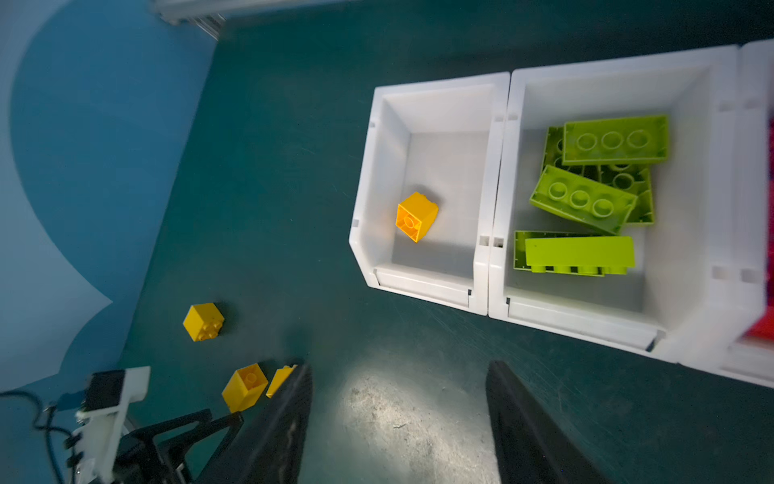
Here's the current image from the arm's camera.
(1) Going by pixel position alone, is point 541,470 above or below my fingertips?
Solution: below
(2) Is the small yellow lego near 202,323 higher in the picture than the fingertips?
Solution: yes
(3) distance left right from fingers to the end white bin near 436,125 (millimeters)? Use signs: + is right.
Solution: 47
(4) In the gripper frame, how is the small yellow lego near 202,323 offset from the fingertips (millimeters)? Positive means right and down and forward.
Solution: [-266, 191, 226]
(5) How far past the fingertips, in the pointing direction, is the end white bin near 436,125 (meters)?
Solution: 0.240
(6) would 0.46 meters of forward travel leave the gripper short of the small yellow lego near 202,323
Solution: no
